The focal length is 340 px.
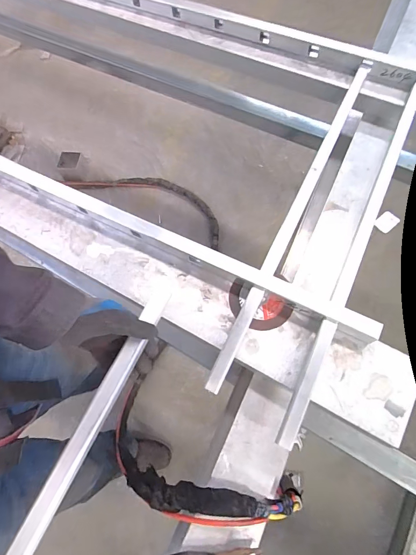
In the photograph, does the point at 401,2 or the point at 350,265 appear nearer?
the point at 350,265

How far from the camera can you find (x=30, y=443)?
69.0 cm

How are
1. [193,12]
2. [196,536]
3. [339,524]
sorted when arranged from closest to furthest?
1. [196,536]
2. [193,12]
3. [339,524]

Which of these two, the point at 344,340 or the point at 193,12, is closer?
the point at 344,340

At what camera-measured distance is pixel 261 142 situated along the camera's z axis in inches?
63.74

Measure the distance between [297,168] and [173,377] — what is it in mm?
1070

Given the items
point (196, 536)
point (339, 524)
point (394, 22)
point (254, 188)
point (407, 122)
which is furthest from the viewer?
point (254, 188)

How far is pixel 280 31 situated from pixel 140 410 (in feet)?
4.165

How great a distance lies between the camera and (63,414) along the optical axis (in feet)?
2.655

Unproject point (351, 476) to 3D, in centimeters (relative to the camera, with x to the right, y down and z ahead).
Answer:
(49.8, 68.9, 116.8)

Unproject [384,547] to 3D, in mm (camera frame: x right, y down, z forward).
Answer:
(566, 864, 1082)

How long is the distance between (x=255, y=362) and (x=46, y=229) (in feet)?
1.699

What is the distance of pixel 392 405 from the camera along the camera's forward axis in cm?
56.3

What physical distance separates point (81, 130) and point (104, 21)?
76.2cm

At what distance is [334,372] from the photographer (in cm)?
58.5

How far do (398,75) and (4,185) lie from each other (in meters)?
0.972

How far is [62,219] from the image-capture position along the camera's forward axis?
2.411 ft

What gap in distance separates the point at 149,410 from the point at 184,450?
0.629 feet

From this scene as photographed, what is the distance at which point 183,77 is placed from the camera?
1083mm

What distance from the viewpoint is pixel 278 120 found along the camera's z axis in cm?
110.0

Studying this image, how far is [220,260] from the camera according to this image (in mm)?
640

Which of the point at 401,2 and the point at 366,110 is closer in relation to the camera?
the point at 366,110

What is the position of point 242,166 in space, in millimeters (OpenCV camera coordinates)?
(166, -531, 1616)
